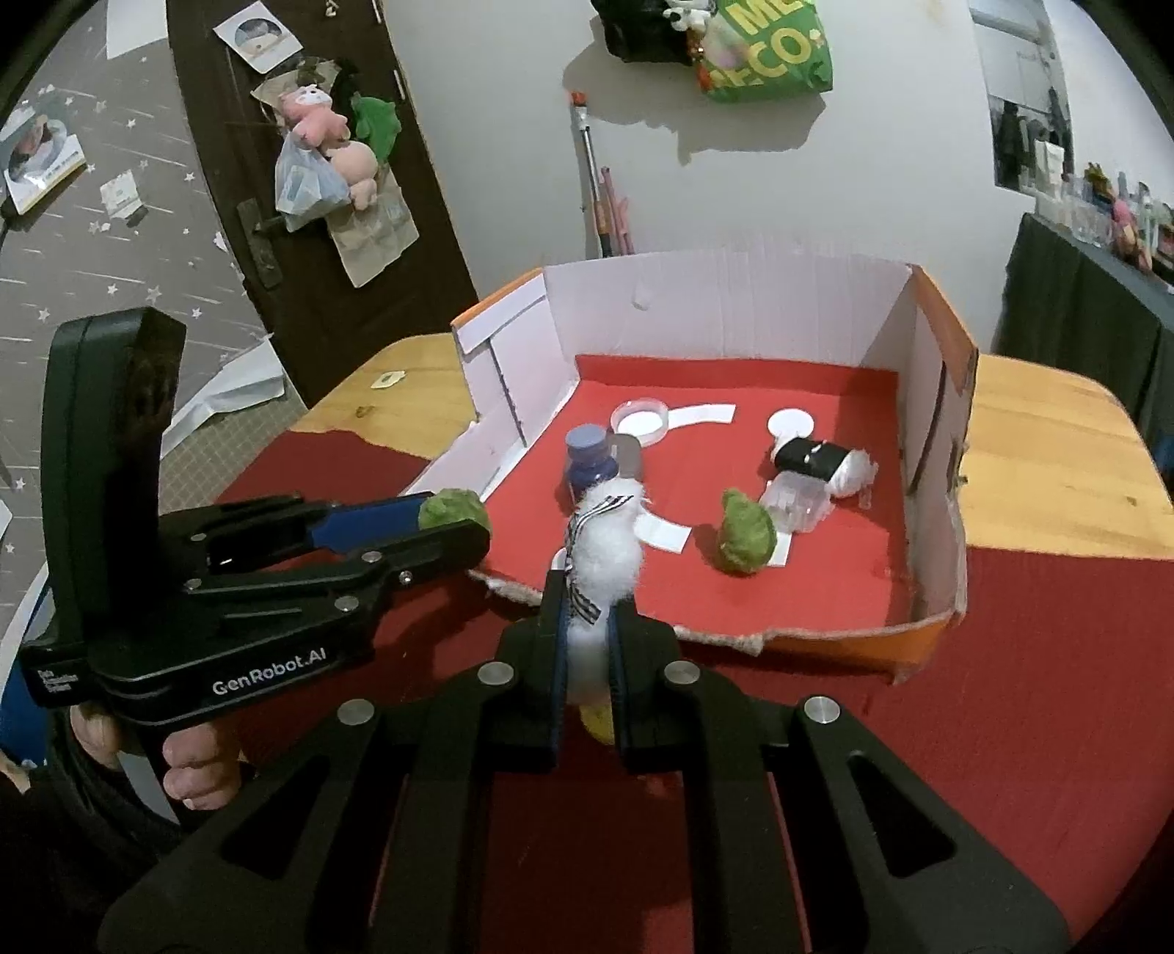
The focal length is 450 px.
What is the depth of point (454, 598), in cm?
24.8
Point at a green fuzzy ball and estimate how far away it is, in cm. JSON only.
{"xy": [748, 538], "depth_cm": 19.2}
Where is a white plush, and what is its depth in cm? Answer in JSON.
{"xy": [605, 558], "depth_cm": 10.2}
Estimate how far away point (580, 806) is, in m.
0.147
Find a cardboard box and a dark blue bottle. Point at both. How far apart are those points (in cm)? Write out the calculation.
Cardboard box: at (776, 303), depth ≈ 27.2 cm
Dark blue bottle: at (588, 448), depth ≈ 22.4 cm
Offset in the image plane ≈ 16.3 cm
Depth offset = 27.2 - 22.4 = 4.8 cm
Distance = √(offset in the image plane² + depth offset²) = √(16.3² + 4.8²) = 17.0 cm
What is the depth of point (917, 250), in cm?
86.1
